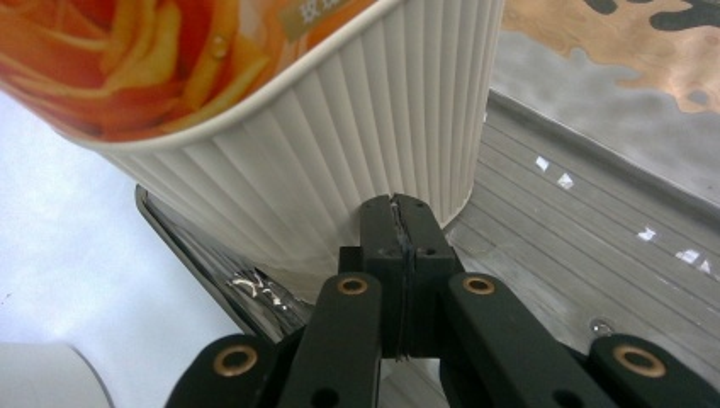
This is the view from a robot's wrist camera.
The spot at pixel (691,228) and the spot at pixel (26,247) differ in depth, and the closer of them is the spot at pixel (691,228).
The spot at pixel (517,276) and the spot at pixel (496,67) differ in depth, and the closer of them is the spot at pixel (517,276).
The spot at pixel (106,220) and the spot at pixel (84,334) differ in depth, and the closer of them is the spot at pixel (84,334).
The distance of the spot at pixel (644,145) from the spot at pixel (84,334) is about 10.3 in.
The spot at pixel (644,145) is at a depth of 6.1 in.
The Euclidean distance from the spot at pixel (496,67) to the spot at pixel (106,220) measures 8.5 in.
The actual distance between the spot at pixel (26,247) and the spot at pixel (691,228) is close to 12.4 in.
